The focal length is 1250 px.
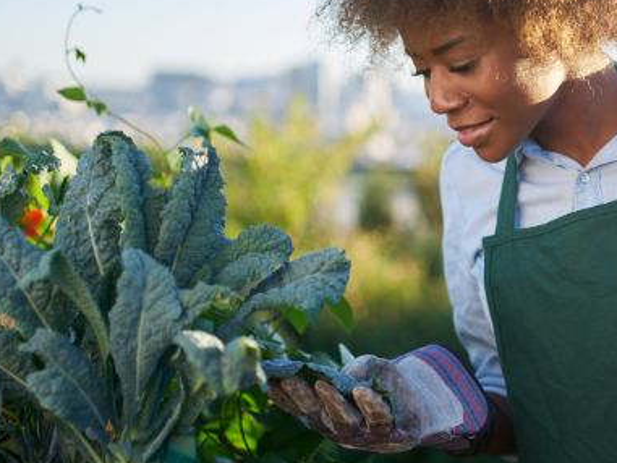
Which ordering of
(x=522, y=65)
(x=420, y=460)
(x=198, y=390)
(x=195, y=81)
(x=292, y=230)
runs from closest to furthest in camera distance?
(x=198, y=390) → (x=522, y=65) → (x=195, y=81) → (x=420, y=460) → (x=292, y=230)

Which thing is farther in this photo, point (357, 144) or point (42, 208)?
point (357, 144)

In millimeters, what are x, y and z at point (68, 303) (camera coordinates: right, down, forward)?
(-197, 59, 1061)

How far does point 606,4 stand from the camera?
145cm

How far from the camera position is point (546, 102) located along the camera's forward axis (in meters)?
1.46

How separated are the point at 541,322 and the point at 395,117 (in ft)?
26.3

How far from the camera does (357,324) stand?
518 cm

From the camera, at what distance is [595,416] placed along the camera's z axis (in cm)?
144

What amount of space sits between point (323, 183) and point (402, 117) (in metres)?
2.67

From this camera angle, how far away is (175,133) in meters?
2.60

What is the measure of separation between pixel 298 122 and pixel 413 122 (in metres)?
1.83

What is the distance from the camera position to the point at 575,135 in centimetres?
152

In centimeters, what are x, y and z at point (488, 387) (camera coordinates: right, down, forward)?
(23, 20, 162)

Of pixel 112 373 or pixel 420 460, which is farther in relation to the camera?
pixel 420 460

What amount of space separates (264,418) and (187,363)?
0.48 m

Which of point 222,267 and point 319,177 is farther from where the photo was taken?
point 319,177

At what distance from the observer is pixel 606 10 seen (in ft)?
4.75

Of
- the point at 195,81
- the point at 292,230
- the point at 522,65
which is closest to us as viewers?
the point at 522,65

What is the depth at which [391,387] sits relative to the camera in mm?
1383

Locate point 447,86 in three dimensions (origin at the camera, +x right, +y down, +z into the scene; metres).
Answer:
(0.16, -0.16, 1.39)

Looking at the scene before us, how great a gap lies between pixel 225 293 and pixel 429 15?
494 millimetres

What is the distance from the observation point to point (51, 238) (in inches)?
55.3

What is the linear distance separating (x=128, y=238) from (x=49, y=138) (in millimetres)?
420
